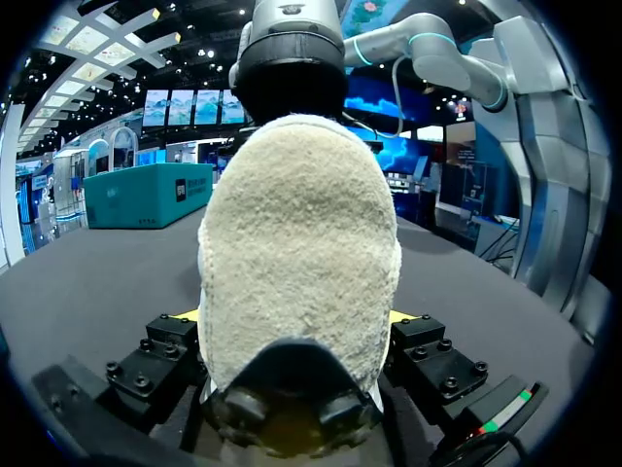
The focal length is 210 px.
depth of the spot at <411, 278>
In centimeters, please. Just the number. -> 21.9
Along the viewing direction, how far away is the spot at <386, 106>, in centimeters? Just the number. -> 217.8
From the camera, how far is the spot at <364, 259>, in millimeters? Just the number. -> 57
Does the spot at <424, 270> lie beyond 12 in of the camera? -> Nope.
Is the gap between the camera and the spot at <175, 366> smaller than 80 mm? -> Yep.
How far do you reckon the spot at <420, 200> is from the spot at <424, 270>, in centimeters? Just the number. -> 265.7
